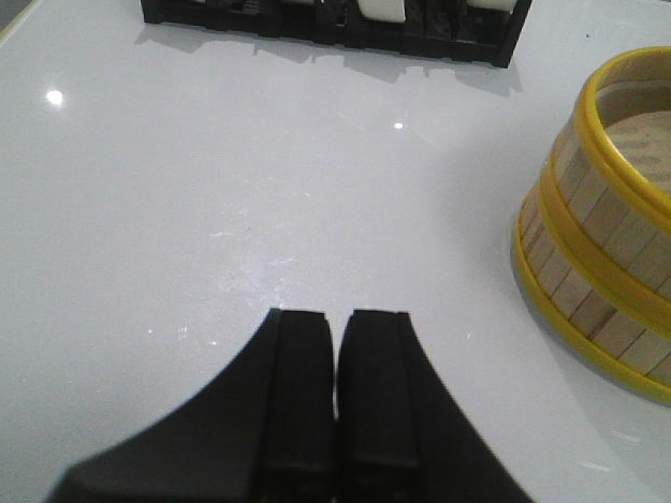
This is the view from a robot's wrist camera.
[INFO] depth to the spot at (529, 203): 395 millimeters.
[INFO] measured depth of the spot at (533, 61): 592 millimeters.
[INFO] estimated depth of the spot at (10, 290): 346 millimeters.
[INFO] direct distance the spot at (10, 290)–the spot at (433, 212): 307 millimeters.
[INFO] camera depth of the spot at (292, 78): 529 millimeters.
